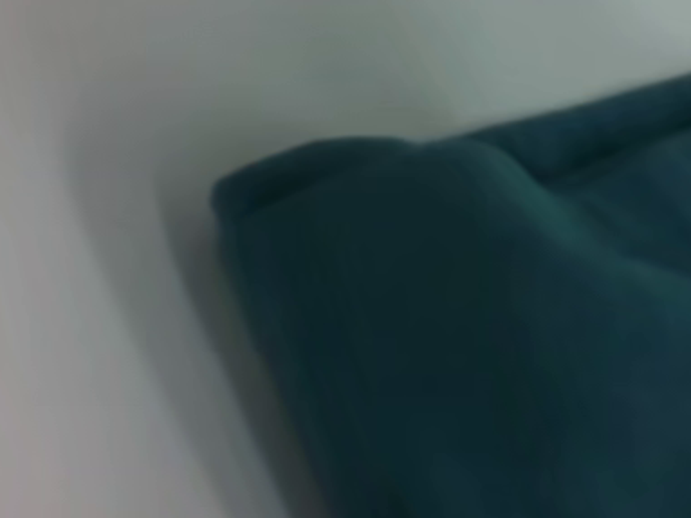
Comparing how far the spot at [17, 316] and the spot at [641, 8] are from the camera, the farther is the spot at [641, 8].
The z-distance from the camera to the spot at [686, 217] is 0.240 m.
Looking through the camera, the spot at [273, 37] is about 0.218 m away.
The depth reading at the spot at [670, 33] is 0.300 m.
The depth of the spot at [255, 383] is 0.192 m.
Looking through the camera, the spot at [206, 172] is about 0.199 m away.
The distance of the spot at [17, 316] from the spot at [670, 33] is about 0.203 m.
